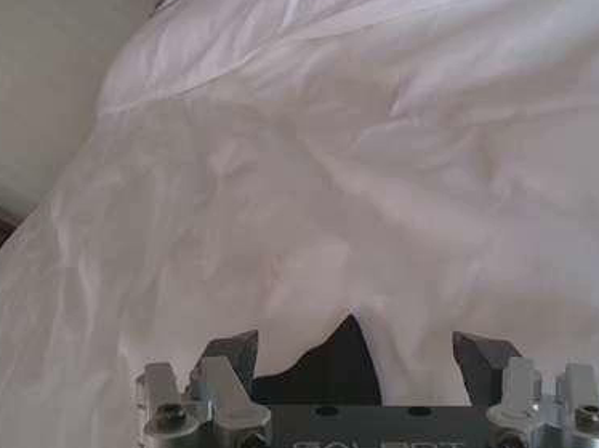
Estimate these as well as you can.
Operator: By how much does the camera's distance to the spot at (56,50) exceed its distance to the spot at (497,228), in m?
Robot: 3.074
Operator: How much distance separates the camera from the spot at (295,300), in m?
Robot: 0.366
Operator: Camera-to-spot at (329,271) range, in m?
Robot: 0.357
Operator: I need to know: is the spot at (530,260) nearer the camera than the spot at (373,61) is?
Robot: yes
Operator: what is distance of the spot at (551,109) to the camera
[m]
Robot: 0.291
Operator: How far do you reckon the spot at (329,271) is from the spot at (373,61), in m?
Robot: 0.192
Operator: So how far is the spot at (56,50) from the spot at (530,260), in m?
Robot: 3.518
